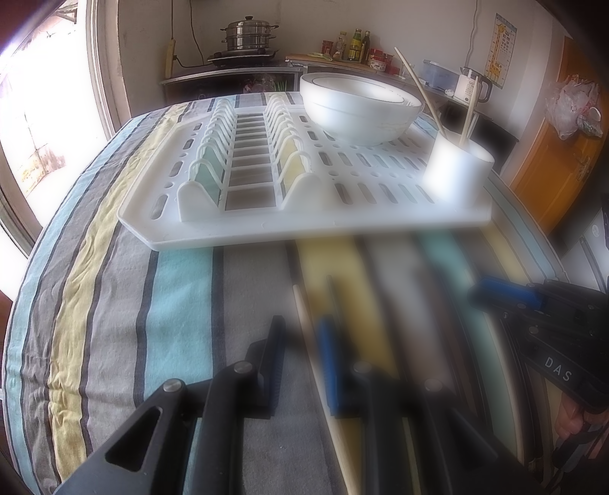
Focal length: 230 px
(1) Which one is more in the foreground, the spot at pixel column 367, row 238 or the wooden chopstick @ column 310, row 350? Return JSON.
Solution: {"value": "wooden chopstick @ column 310, row 350"}
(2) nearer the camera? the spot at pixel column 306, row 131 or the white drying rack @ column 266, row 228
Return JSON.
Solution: {"value": "white drying rack @ column 266, row 228"}
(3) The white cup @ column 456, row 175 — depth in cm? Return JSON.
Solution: {"value_cm": 17.6}
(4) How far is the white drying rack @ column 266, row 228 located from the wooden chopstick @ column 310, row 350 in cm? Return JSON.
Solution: {"value_cm": 8.3}
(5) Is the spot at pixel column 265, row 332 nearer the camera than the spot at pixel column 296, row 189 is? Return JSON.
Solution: {"value": true}
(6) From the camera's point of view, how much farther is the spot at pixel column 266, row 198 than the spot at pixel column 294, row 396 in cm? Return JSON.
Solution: {"value_cm": 7.6}
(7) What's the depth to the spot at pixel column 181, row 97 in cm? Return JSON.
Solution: {"value_cm": 96.6}
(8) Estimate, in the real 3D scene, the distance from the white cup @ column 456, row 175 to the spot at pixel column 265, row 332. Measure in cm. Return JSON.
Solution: {"value_cm": 21.3}
